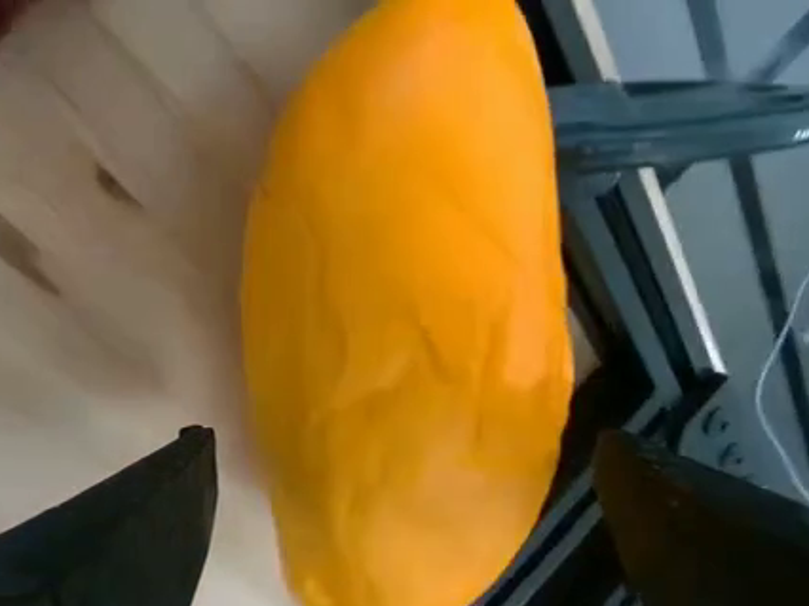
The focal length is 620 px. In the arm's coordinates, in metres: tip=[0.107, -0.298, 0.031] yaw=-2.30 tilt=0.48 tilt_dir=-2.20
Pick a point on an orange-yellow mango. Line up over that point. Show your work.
Orange-yellow mango: at (401, 325)
Spot straight below the gripper: (418, 452)
Offset right in the picture ≈ -0.008 m
Offset up in the picture ≈ 0.026 m
Picture right, in the arm's axes = (cos(yaw), sin(yaw)) = (cos(-2.30), sin(-2.30)) = (-0.666, -0.746)
Picture up, in the arm's axes = (-sin(yaw), cos(yaw)) = (0.746, -0.666)
Move = offset right * picture right + offset up * picture up = -0.008 * (-0.666, -0.746) + 0.026 * (0.746, -0.666) = (0.025, -0.011) m
Goal = tip + move = (0.107, -0.298) + (0.025, -0.011) = (0.132, -0.309) m
Length of the move = sqrt(0.025^2 + (-0.011)^2) = 0.027 m
Lined up before the move (within 0.02 m)? 0.027 >= 0.02, so no
